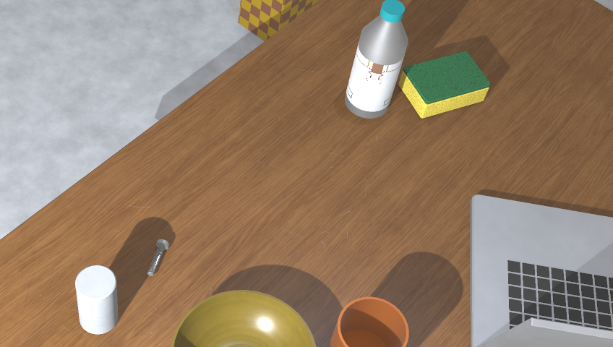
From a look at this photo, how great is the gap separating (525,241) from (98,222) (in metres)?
0.55

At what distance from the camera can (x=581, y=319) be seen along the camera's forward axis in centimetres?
115.0

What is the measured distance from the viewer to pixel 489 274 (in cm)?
117.3

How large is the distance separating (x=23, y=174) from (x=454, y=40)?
1076 mm

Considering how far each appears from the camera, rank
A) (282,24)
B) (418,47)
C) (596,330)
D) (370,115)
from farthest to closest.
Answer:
(282,24), (418,47), (370,115), (596,330)

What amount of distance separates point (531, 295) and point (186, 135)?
0.50 metres

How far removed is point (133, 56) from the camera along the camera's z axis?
2318mm

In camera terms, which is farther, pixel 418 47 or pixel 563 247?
pixel 418 47

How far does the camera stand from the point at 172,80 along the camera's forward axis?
2287 mm

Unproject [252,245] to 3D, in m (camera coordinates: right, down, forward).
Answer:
(-0.067, 0.090, 1.165)

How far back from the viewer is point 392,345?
1.08m

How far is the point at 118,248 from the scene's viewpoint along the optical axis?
113.6 centimetres

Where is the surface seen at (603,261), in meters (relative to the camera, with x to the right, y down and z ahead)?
(0.386, 0.114, 1.210)

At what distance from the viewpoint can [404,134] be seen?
1311 millimetres

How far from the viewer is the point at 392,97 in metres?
1.35

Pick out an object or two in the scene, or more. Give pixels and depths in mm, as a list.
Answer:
- bottle [377, 62]: 1231 mm
- sponge [444, 84]: 1330 mm

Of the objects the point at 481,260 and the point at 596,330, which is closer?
the point at 596,330

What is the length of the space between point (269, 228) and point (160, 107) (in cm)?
111.2
